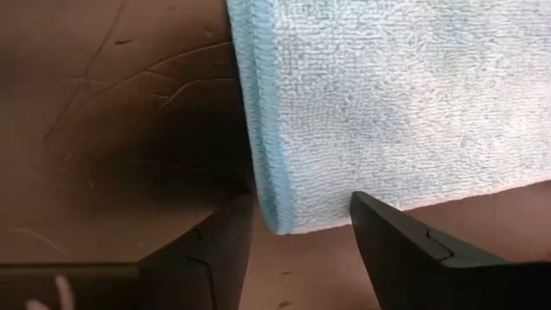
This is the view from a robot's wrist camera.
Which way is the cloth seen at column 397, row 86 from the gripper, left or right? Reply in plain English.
I'm going with right.
